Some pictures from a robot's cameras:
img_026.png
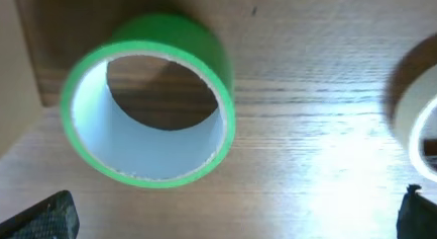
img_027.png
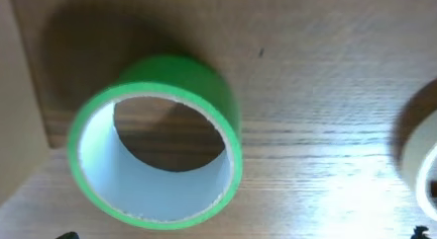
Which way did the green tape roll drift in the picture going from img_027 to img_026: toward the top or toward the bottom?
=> Toward the top
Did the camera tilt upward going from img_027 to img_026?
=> No
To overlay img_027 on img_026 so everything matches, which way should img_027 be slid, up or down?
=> Up
